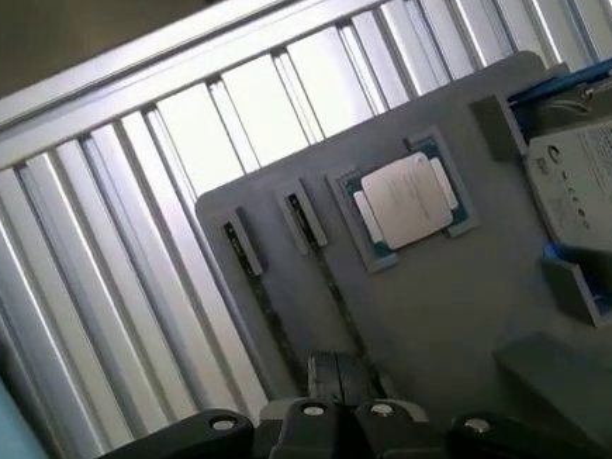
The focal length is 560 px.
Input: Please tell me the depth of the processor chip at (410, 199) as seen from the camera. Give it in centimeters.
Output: 29.1 centimeters.
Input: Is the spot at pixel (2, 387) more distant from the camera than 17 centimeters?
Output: Yes.
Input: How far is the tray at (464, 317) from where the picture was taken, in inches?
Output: Maybe 12.2 inches.
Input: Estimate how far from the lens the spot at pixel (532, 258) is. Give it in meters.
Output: Somewhere near 0.308 meters.
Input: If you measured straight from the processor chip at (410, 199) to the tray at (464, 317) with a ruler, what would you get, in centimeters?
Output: Approximately 7.4 centimeters.
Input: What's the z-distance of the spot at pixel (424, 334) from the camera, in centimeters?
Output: The depth is 30.9 centimeters.
